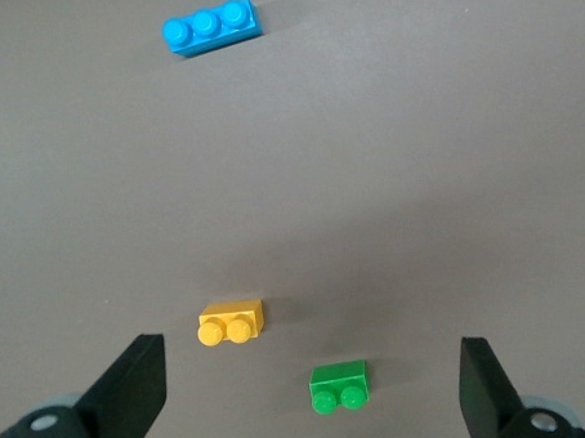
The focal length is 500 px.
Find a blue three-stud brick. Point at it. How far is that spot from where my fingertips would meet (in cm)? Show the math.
Where the fingertips would meet: at (315, 347), depth ≈ 16.4 cm
Blue three-stud brick: at (230, 23), depth ≈ 51.9 cm
Ahead = object depth - fingertip depth = 51.9 - 16.4 = 35.5 cm
Right of the fingertips ≈ -11.1 cm
Down from the fingertips ≈ -20.3 cm
Total distance = √(ahead² + right² + down²) = √(35.5² + (-11.1)² + (-20.3)²) = 42.4 cm
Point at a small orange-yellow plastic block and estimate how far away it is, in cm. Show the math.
Position in the image: (235, 321)
Edge pixels: (200, 326), (263, 319)
Apparent size = √((263 - 200)² + (326 - 319)²) = 63 px
Actual size ≈ 6.7 cm
Depth = focal length × actual size / apparent size = 500 × 6.7 / 63 = 53.2 cm
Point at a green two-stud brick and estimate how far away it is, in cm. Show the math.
Position in the image: (338, 384)
Edge pixels: (311, 392), (367, 383)
Apparent size = √((367 - 311)² + (392 - 383)²) = 57 px
Actual size ≈ 6.2 cm
Depth = focal length × actual size / apparent size = 500 × 6.2 / 57 = 54.4 cm
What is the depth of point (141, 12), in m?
0.559
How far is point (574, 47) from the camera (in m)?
0.550
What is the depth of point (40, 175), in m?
0.577
